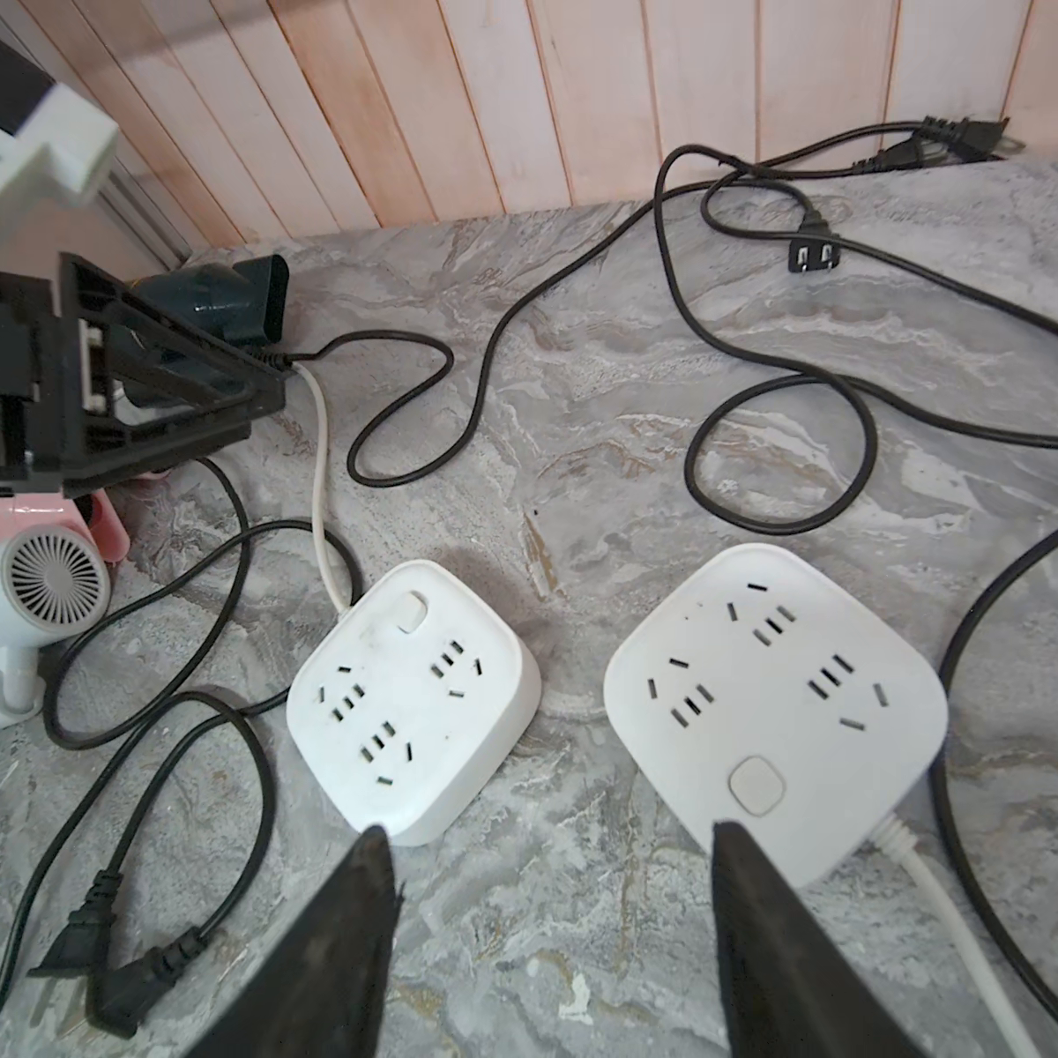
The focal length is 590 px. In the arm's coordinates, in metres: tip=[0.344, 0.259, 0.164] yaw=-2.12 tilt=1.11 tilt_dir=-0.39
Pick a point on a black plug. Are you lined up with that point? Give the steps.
Black plug: at (123, 994)
Going straight down, the gripper lands at: (691, 923)
Offset right in the image ≈ -0.227 m
Offset up in the image ≈ -0.020 m
Image right, in the arm's axes = (cos(yaw), sin(yaw)) = (cos(-2.12), sin(-2.12)) = (-0.522, -0.853)
Image up, in the arm's axes = (-sin(yaw), cos(yaw)) = (0.853, -0.522)
Move = offset right × image right + offset up × image up = -0.227 × (-0.522, -0.853) + (-0.020) × (0.853, -0.522) = (0.101, 0.204) m
Goal = tip + move = (0.344, 0.259) + (0.101, 0.204) = (0.445, 0.463) m
Distance to move = √(0.101² + 0.204²) = 0.228 m
Lined up (within 0.02 m)? 0.228 ≥ 0.02, so no
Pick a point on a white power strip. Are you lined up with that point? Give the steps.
White power strip: at (411, 703)
Going straight down, the gripper lands at: (691, 923)
Offset right in the image ≈ -0.105 m
Offset up in the image ≈ 0.075 m
Image right, in the arm's axes = (cos(yaw), sin(yaw)) = (cos(-2.12), sin(-2.12)) = (-0.522, -0.853)
Image up, in the arm's axes = (-sin(yaw), cos(yaw)) = (0.853, -0.522)
Move = offset right × image right + offset up × image up = -0.105 × (-0.522, -0.853) + 0.075 × (0.853, -0.522) = (0.119, 0.050) m
Goal = tip + move = (0.344, 0.259) + (0.119, 0.050) = (0.463, 0.309) m
Distance to move = √(0.119² + 0.050²) = 0.129 m
Lined up (within 0.02 m)? 0.129 ≥ 0.02, so no
